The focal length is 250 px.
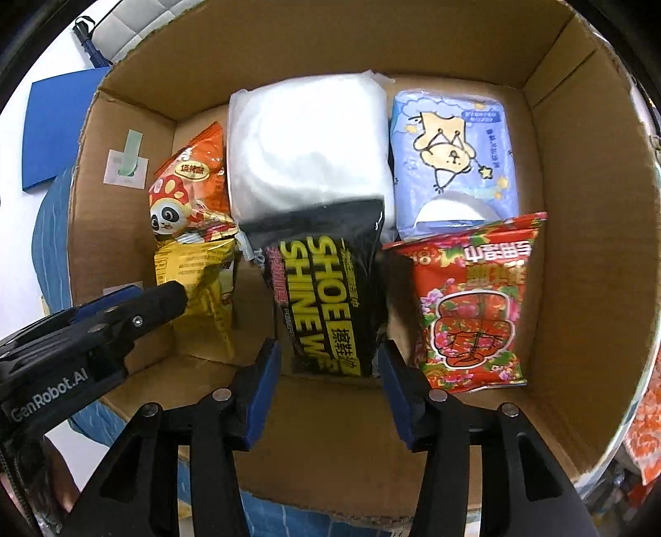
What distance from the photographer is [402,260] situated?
15.7cm

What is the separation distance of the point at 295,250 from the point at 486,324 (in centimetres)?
11.3

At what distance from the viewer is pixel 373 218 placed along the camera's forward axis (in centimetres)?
12.4

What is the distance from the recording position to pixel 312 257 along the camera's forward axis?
134 millimetres

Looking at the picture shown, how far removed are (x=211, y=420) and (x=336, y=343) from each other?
99 millimetres

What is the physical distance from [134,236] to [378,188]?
0.672ft

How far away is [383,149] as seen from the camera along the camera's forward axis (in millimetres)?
121

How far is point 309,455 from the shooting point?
0.108m

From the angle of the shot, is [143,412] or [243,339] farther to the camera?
[243,339]

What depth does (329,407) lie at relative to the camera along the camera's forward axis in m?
0.153

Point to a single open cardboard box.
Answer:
(586, 256)

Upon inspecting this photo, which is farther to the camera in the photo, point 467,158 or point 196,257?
point 196,257

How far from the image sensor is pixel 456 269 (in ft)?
0.377

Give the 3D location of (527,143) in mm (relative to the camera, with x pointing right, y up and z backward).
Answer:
(141, 97, -119)

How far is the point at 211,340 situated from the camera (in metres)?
0.206

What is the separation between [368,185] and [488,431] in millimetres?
119

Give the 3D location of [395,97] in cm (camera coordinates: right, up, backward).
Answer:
(4.0, 10.9, -11.9)

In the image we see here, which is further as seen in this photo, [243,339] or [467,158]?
[243,339]
